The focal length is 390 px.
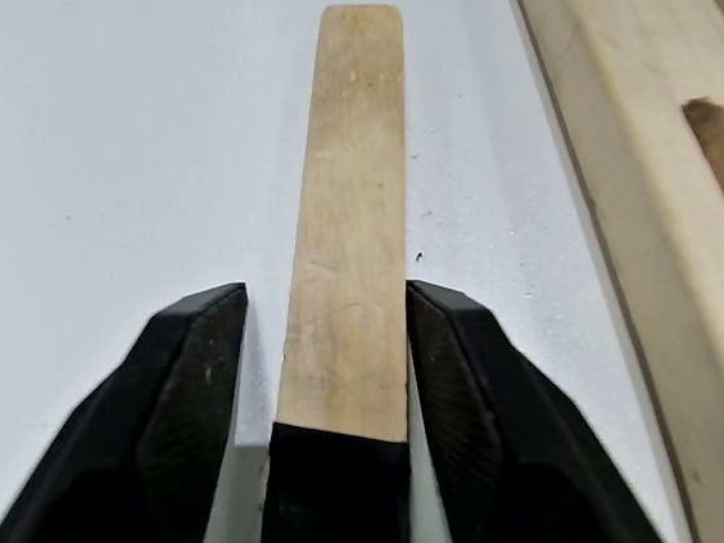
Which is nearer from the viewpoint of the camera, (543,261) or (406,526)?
(406,526)

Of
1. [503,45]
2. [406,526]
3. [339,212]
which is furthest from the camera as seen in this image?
[503,45]

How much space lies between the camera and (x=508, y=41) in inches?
5.44

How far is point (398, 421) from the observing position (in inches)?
2.92

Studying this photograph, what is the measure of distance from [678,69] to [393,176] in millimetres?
76

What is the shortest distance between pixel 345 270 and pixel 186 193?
0.191 ft

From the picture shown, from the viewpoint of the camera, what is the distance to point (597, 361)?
0.096 meters

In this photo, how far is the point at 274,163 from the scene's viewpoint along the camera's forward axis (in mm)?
120

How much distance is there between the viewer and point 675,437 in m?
0.086

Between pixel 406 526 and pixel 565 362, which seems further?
pixel 565 362

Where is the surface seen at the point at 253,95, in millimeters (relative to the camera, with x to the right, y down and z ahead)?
(-35, -57, 127)

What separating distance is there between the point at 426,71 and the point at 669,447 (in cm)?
12.4

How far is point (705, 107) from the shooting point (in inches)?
3.85

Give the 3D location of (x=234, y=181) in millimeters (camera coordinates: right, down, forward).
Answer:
(-38, -26, 114)

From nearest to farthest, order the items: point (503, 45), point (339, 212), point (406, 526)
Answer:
point (406, 526), point (339, 212), point (503, 45)

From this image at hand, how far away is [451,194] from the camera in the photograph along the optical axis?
112mm

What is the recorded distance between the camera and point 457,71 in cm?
13.3

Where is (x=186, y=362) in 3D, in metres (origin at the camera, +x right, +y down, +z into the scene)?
(-0.029, 0.015, 0.064)

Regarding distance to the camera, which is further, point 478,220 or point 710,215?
point 478,220

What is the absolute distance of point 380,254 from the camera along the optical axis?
9.0 cm

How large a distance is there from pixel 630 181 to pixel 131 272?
0.127 meters

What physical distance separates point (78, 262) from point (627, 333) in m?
0.144
